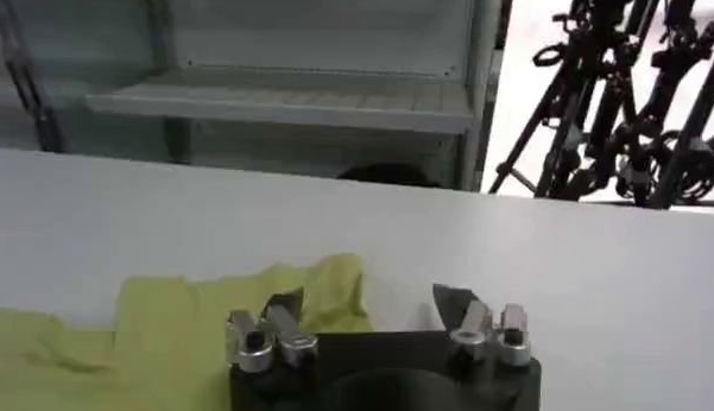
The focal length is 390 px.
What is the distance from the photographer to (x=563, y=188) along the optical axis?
0.911 metres

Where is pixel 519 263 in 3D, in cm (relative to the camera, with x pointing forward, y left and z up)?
(26.5, -11.1, -3.9)

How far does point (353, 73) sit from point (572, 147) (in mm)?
619

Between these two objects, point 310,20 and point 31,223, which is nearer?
point 31,223

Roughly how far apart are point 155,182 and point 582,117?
0.878 m

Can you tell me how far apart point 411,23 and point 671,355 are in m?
1.038

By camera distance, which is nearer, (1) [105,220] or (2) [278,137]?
(1) [105,220]

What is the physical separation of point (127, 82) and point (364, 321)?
1.146 m

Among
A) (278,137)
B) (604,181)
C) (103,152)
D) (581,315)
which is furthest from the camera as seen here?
(278,137)

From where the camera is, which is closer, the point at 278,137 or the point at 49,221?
the point at 49,221

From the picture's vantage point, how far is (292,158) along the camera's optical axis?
50.17 inches

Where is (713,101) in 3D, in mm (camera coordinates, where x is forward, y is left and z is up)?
(828, -762, 222)

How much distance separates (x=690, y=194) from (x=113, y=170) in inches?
47.15

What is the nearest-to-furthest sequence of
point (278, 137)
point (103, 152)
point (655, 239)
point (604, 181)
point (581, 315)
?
1. point (581, 315)
2. point (655, 239)
3. point (604, 181)
4. point (103, 152)
5. point (278, 137)

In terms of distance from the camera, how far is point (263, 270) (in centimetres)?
25.8

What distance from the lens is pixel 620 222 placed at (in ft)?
1.024

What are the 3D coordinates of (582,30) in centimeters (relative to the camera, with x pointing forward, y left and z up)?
(83.9, -48.4, 37.5)

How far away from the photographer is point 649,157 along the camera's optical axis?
0.887 m

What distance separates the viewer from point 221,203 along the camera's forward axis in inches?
13.40

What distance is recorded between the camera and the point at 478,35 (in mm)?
1023

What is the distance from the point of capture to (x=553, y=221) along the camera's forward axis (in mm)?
314

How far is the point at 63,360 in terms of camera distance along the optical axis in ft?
0.638

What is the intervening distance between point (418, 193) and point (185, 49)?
113.9cm
